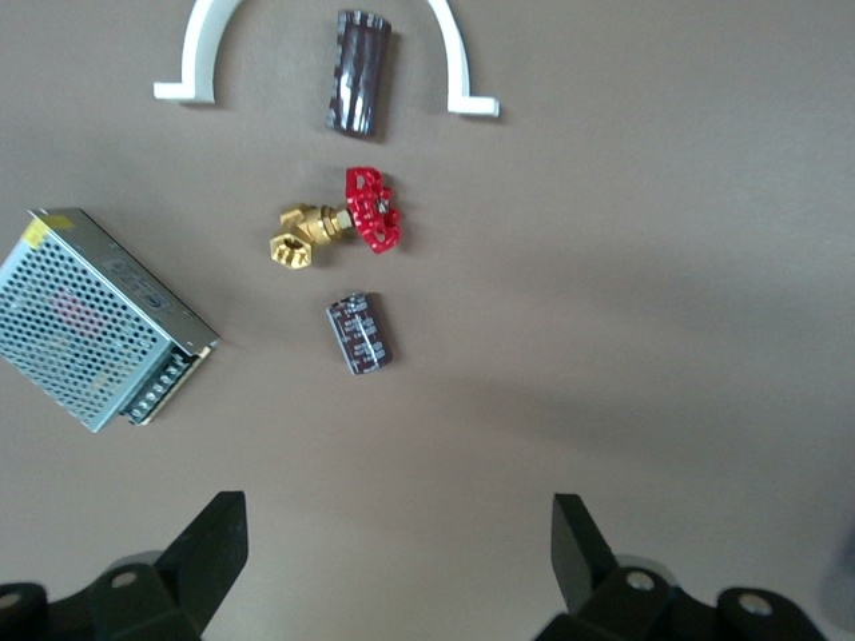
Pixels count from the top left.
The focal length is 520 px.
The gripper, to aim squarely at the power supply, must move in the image up.
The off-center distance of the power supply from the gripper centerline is 20.6 centimeters left.
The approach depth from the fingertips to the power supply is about 17.3 centimeters.
